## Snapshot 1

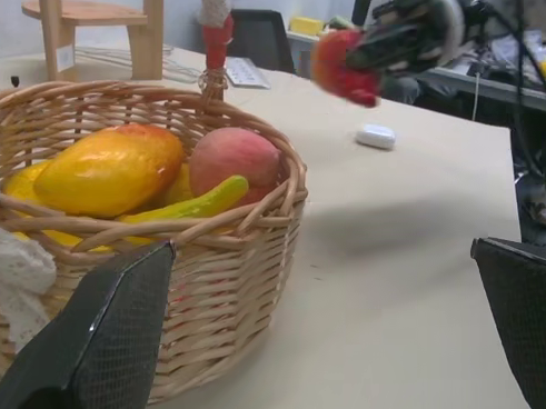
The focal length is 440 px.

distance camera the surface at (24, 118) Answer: Looks like 28.5 cm.
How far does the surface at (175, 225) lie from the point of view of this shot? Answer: 17.7 cm from the camera.
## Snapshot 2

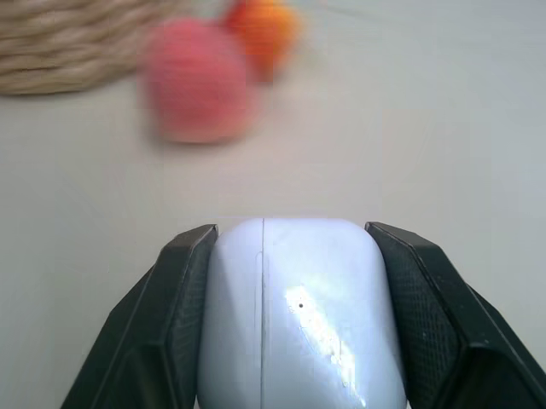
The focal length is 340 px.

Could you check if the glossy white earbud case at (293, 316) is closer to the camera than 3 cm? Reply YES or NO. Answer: NO
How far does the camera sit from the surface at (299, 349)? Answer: The camera is 6.6 cm from the surface at (299, 349).
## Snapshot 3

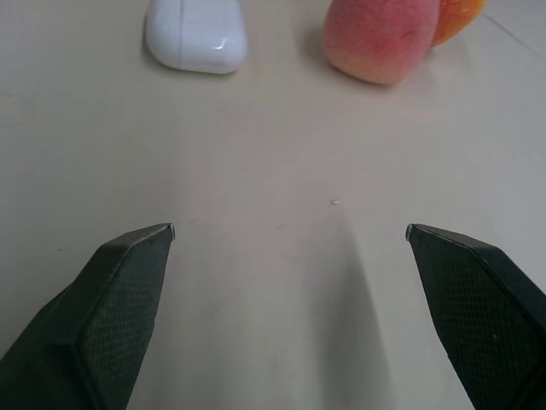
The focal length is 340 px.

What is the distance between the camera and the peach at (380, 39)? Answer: Approximately 17.0 cm.
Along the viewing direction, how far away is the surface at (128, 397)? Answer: Maybe 7.1 cm.
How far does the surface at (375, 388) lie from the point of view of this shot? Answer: It's 10.4 cm away.
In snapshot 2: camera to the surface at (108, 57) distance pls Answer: Close to 19.4 cm.
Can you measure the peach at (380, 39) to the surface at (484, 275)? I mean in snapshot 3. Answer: About 14.3 cm, straight-line.
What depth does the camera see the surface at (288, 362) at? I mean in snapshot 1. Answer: The surface at (288, 362) sits about 25.6 cm away.
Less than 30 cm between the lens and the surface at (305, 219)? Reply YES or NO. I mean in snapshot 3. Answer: YES
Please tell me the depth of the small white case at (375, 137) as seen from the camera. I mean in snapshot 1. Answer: Maybe 59.4 cm.
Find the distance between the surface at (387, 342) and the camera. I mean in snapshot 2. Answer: Roughly 7.0 cm from the viewpoint.
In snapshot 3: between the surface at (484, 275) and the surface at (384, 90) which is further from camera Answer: I'd go with the surface at (384, 90).
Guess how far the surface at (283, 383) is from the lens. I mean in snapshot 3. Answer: Roughly 10.2 cm from the viewpoint.
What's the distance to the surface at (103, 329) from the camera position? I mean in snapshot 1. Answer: Roughly 6.3 cm.
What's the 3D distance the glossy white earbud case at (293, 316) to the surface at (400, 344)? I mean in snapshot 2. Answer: Just about 2.4 cm.
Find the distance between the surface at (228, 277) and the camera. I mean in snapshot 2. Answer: Close to 7.8 cm.
